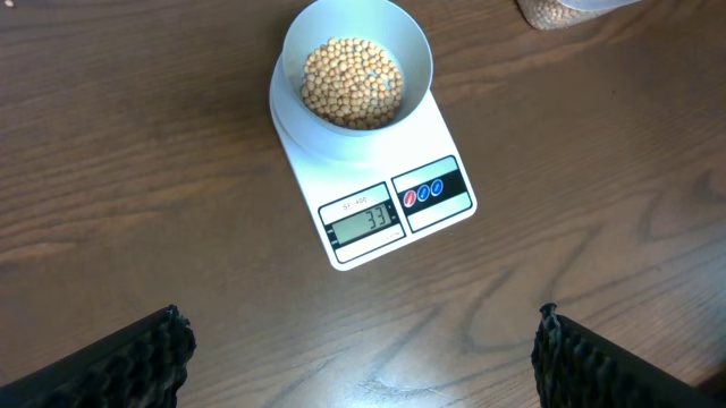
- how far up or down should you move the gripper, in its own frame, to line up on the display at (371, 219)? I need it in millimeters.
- 90 mm down
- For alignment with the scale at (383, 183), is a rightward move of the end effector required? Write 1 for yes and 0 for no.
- 1
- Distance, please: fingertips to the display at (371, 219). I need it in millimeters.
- 245 mm
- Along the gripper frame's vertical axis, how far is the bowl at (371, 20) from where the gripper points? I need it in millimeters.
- 75 mm up
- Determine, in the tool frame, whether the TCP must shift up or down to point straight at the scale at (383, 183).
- down
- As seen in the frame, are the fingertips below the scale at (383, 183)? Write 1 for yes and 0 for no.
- 1
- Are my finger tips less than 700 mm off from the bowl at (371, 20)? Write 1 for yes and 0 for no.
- 1
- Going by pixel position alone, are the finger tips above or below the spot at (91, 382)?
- above
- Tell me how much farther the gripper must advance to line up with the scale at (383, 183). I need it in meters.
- 0.246 m
